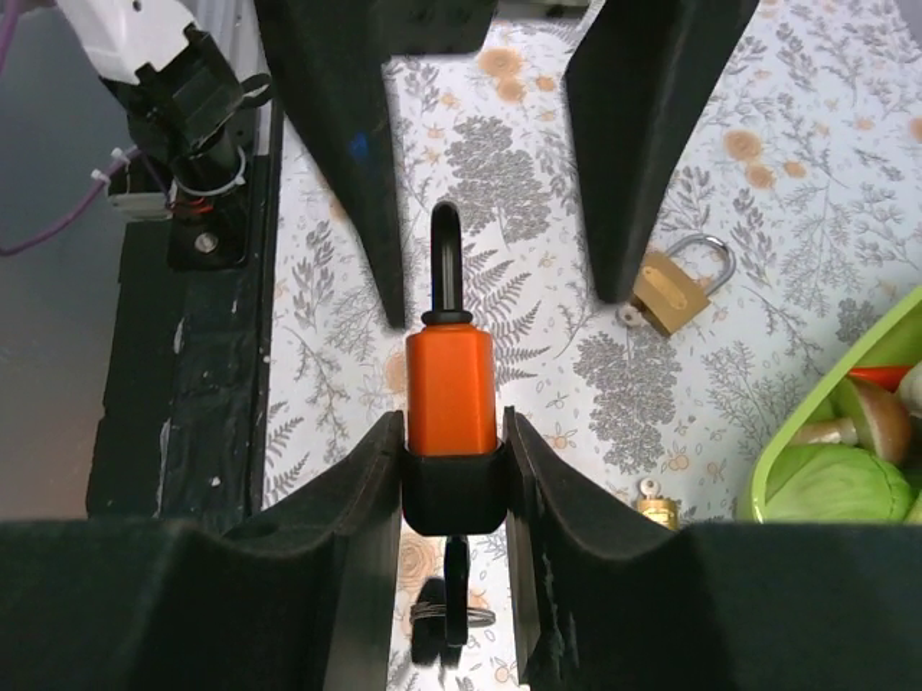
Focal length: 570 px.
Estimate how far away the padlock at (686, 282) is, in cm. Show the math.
Physical size ≈ 6.2 cm
Edge pixels: (657, 252), (707, 303)
Size in the image = sqrt((707 - 657)^2 + (303 - 252)^2) = 71 px
Distance = focal length * physical size / size in the image = 570 * 6.2 / 71 = 49.8 cm
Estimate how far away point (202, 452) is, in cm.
43.7
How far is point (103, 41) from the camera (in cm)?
36.4
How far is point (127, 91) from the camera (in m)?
0.39
